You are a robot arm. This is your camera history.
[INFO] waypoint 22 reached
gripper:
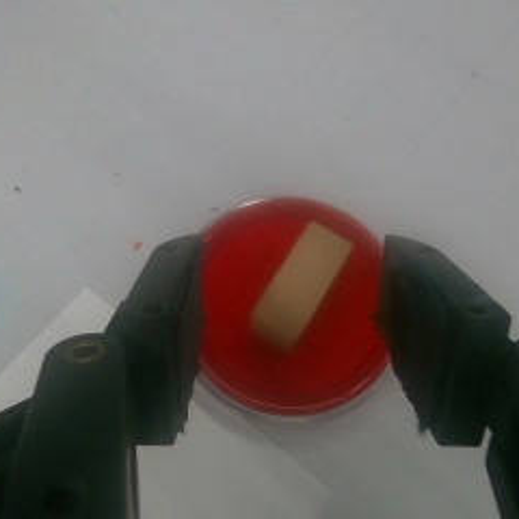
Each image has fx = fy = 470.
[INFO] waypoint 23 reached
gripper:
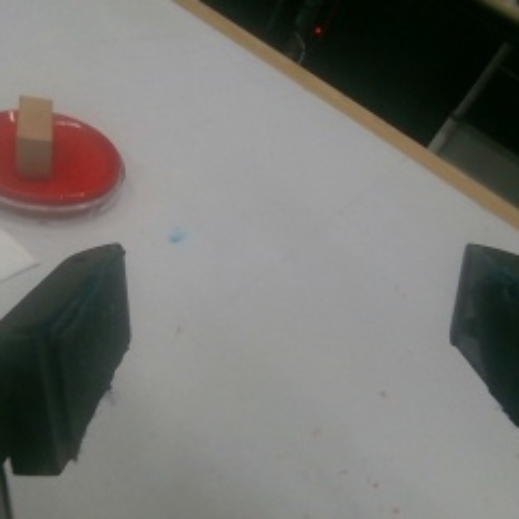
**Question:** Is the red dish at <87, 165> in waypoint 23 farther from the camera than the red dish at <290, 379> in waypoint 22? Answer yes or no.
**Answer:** yes

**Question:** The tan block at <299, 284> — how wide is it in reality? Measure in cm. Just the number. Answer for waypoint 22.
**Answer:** 1.5

